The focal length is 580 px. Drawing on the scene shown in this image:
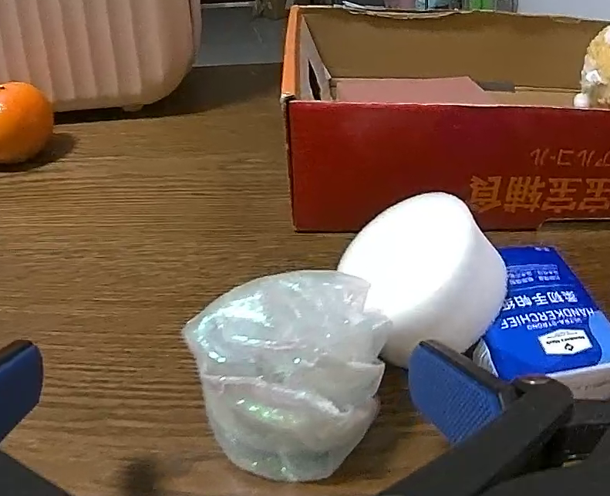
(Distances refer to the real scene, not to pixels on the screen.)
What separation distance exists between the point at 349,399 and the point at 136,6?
330 millimetres

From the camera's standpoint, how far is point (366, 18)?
0.438 m

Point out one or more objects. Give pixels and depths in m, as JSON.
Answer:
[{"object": "bench", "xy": [116, 228], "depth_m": 0.296}, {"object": "crinkly iridescent bag", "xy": [289, 382], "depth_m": 0.149}]

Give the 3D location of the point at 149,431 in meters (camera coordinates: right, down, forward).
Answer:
(-0.052, 0.065, 0.189)

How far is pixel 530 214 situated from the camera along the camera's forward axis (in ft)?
0.924

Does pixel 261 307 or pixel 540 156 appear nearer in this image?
pixel 261 307

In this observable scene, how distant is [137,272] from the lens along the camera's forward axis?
265 mm

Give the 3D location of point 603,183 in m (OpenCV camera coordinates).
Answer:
(0.156, -0.030, 0.270)

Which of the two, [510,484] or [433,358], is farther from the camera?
[433,358]

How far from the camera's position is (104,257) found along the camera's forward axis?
0.900 feet

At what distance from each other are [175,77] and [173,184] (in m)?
0.121

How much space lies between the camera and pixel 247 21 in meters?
3.834

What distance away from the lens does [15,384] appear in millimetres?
117

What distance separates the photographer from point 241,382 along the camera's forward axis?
0.152 meters

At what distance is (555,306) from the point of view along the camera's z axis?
20.0cm

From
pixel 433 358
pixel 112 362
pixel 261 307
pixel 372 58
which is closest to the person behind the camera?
pixel 433 358

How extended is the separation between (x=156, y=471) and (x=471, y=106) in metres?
0.196

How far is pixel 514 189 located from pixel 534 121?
0.122 ft
